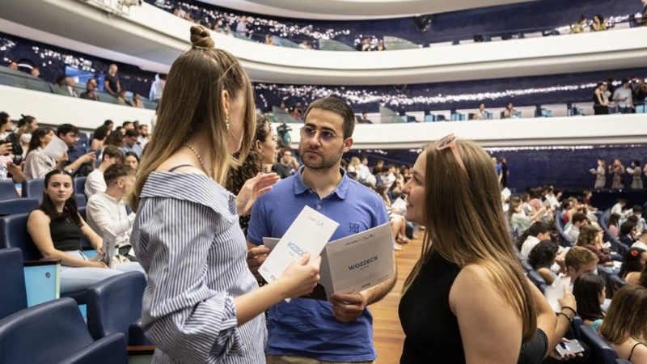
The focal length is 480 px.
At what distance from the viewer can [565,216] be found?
33.3 ft

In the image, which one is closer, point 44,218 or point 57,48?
point 44,218

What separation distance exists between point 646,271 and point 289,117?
1322 cm

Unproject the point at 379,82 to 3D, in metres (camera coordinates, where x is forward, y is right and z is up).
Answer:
(18.44, 2.14, 3.77)

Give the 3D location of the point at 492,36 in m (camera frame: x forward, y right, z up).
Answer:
(16.22, 5.65, 4.86)

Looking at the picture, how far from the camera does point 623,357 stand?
8.31 feet

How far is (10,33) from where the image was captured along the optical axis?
10.8m

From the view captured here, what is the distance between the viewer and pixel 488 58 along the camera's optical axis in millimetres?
15750

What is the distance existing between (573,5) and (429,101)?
5.63 m

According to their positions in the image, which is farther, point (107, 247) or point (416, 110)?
point (416, 110)

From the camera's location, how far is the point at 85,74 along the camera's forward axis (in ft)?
41.9

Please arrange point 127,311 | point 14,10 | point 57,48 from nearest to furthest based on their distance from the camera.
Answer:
1. point 127,311
2. point 14,10
3. point 57,48

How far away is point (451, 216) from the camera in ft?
3.95

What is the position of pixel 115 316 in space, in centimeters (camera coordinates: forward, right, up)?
(207, -89, -58)

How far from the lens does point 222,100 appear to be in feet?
3.51

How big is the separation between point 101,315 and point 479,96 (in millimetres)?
17078

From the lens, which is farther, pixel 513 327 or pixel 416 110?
pixel 416 110

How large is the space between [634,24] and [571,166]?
4552mm

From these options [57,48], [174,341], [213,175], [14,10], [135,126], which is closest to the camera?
[174,341]

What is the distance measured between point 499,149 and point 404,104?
13.1 ft

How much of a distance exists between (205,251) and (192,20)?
13934mm

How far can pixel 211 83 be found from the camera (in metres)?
1.06

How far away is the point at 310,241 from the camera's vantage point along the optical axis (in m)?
1.24
